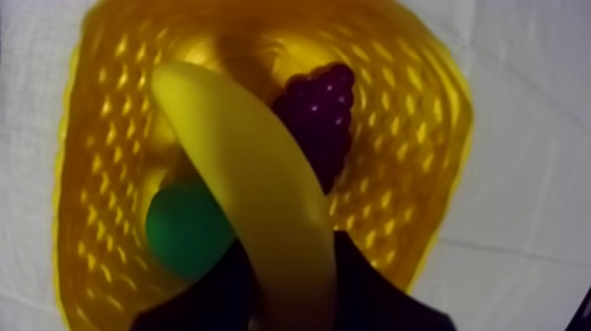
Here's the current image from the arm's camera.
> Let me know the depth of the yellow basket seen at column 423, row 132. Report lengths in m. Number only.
0.180
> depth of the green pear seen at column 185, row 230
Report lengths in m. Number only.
0.174
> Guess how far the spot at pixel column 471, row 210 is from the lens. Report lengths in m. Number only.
0.286
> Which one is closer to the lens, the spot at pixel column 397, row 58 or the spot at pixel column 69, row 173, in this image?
spot at pixel column 69, row 173
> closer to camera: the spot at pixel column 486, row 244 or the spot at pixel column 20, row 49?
spot at pixel column 20, row 49
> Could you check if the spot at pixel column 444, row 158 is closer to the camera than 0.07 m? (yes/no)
no
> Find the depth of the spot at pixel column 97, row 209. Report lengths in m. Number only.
0.152
